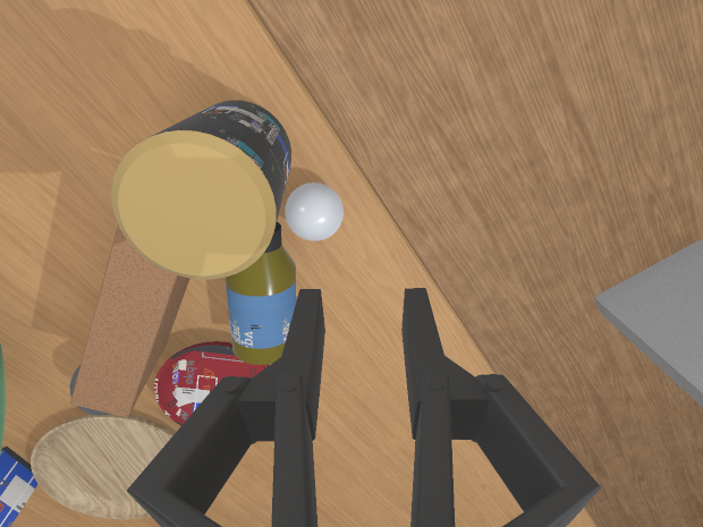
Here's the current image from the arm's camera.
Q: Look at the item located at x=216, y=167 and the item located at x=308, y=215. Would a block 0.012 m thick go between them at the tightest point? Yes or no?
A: No
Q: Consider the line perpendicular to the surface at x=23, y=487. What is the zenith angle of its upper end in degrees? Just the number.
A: 90
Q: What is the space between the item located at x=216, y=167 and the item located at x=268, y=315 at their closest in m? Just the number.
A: 0.012
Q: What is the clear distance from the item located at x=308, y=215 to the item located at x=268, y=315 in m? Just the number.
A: 0.005
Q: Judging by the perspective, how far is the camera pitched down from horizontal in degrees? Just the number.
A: 62
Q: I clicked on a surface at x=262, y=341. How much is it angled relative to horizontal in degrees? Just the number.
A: 4
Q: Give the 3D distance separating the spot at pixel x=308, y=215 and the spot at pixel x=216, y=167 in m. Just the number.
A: 0.103
